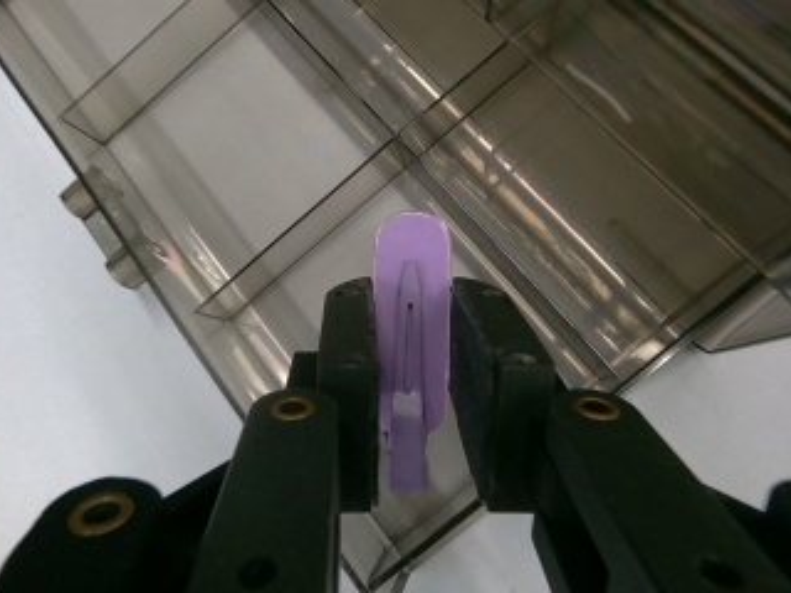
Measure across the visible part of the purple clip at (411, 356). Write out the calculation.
Real size ≈ 4.7 cm
Edge pixels: (411, 213), (411, 490)
Size in pixels = 490 - 213 = 277 px
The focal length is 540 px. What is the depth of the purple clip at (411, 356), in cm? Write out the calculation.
Depth = focal length × real size / size in pixels = 540 × 4.7 / 277 = 9.2 cm
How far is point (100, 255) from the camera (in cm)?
15.8
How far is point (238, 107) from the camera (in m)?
0.158
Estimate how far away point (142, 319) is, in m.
0.152
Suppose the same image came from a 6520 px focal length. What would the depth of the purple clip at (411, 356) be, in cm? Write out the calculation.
Depth = focal length × real size / size in pixels = 6520 × 4.7 / 277 = 110.6 cm
